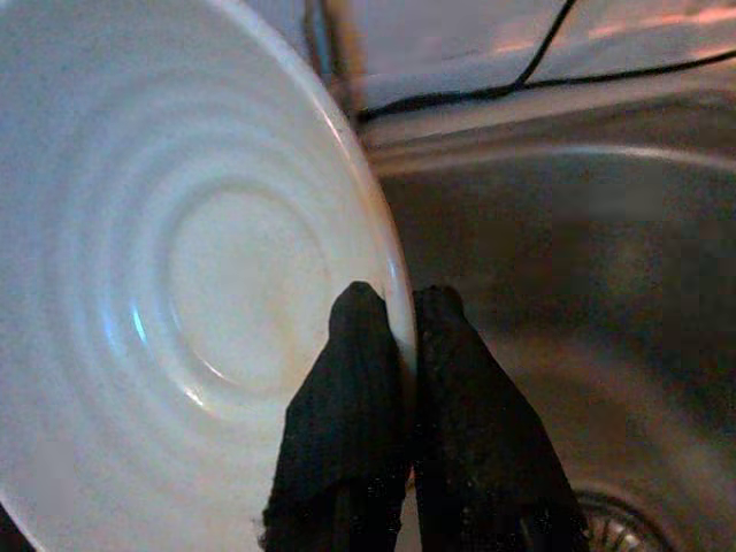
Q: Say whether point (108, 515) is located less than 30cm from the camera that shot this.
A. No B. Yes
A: B.
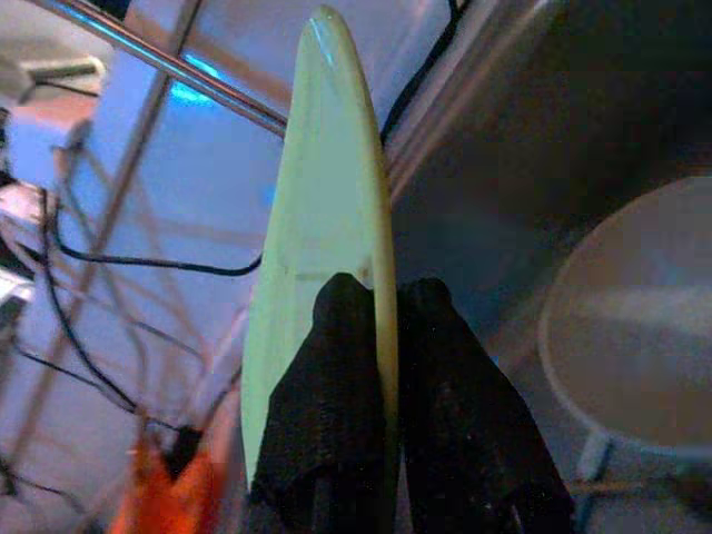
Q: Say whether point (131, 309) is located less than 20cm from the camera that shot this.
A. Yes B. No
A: B.
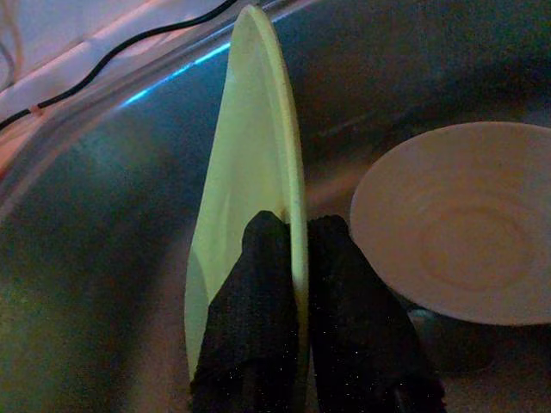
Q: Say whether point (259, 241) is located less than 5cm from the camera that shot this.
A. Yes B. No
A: B.
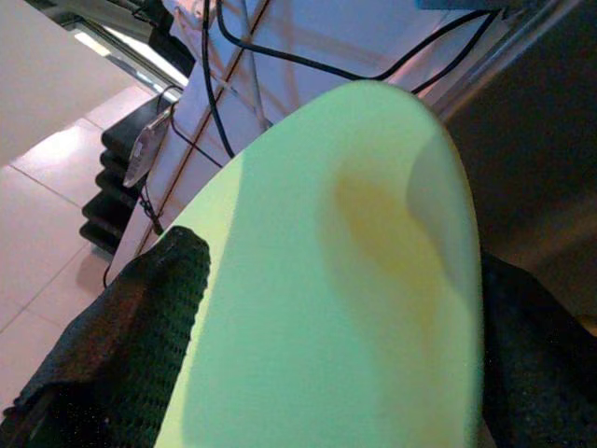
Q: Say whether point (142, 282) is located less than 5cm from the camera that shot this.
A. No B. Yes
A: A.
